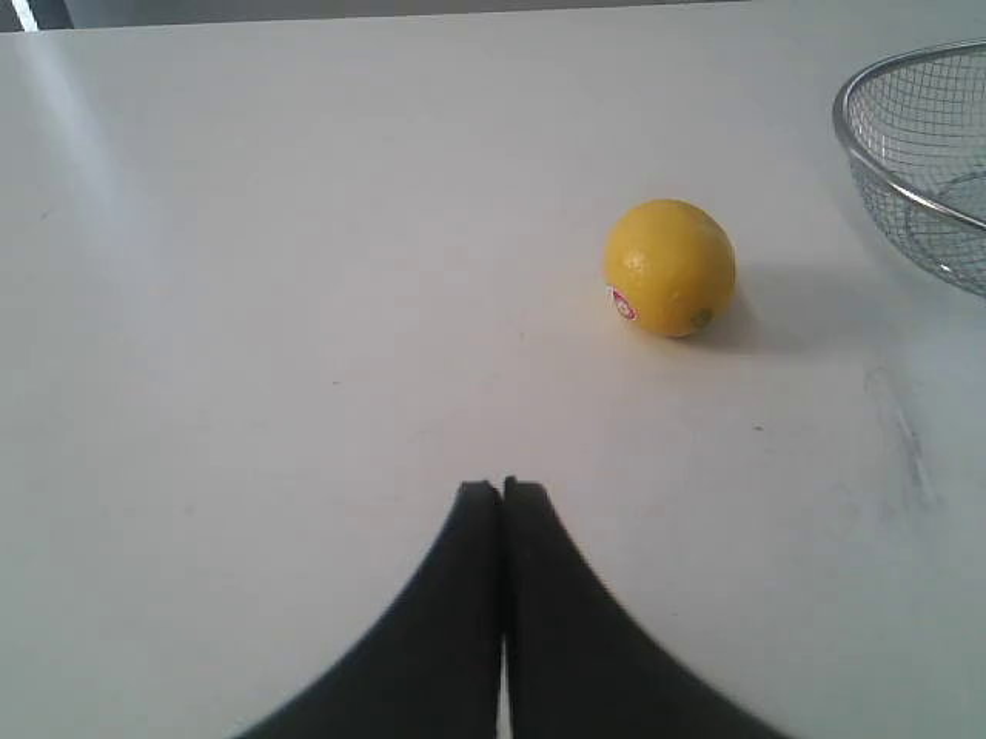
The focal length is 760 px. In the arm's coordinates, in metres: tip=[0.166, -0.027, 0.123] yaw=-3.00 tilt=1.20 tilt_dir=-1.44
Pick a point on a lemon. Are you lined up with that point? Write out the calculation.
Lemon: at (670, 270)
Going straight down, the gripper lands: below the image
Offset right in the image ≈ 0.073 m
Offset up in the image ≈ 0.179 m
Image right, in the arm's axes = (cos(yaw), sin(yaw)) = (cos(-3.00), sin(-3.00)) = (-0.990, -0.141)
Image up, in the arm's axes = (-sin(yaw), cos(yaw)) = (0.141, -0.990)
Move = offset right × image right + offset up × image up = 0.073 × (-0.990, -0.141) + 0.179 × (0.141, -0.990) = (-0.047, -0.188) m
Goal = tip + move = (0.166, -0.027) + (-0.047, -0.188) = (0.119, -0.215) m
Distance to move = √((-0.047)² + (-0.188)²) = 0.194 m
Lined up (within 0.02 m)? 0.194 ≥ 0.02, so no
